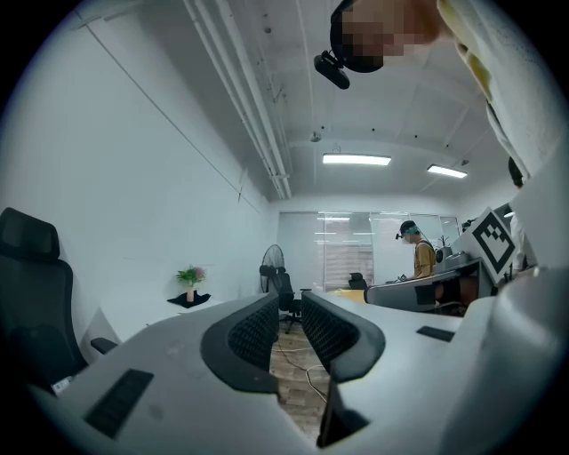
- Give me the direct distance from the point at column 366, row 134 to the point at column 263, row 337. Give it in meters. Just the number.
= 3.45
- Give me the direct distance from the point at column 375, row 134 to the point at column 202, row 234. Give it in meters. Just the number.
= 3.56
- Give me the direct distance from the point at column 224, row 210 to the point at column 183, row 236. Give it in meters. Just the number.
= 0.67
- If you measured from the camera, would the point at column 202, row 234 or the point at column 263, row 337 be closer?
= point at column 263, row 337
